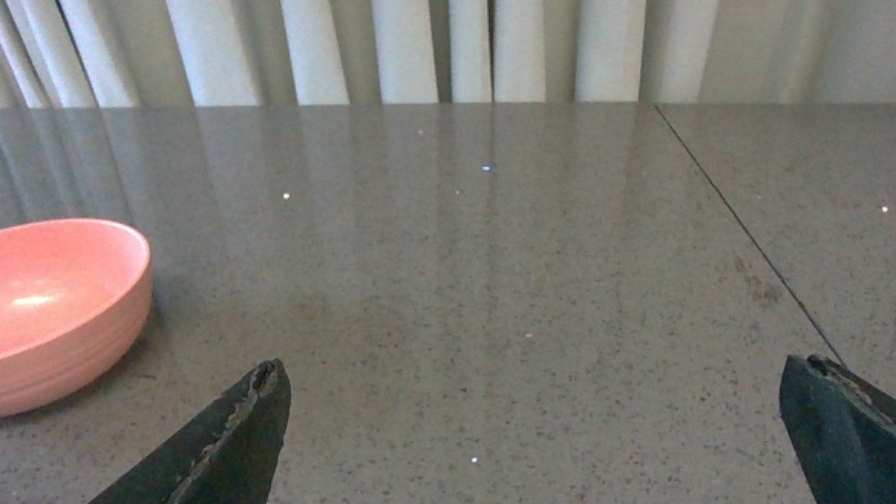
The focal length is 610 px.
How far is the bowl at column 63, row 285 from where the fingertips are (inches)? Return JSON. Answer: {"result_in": 14.9}
